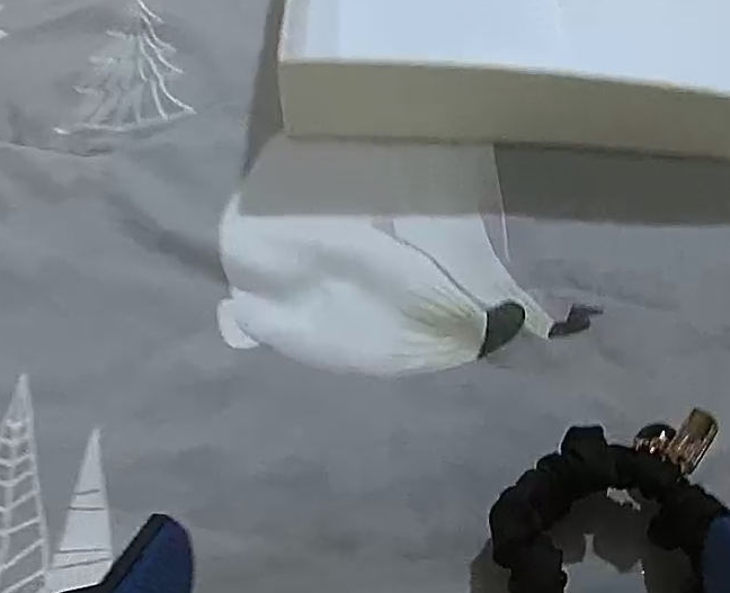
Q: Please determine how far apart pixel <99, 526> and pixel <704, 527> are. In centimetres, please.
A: Roughly 14.9 centimetres.
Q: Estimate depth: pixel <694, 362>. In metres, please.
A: Pixel <694, 362> sits about 0.186 metres away.
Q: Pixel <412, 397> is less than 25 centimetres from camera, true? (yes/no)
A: Yes.
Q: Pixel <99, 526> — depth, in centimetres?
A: Approximately 16.0 centimetres.
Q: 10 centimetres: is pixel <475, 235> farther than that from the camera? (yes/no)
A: Yes.
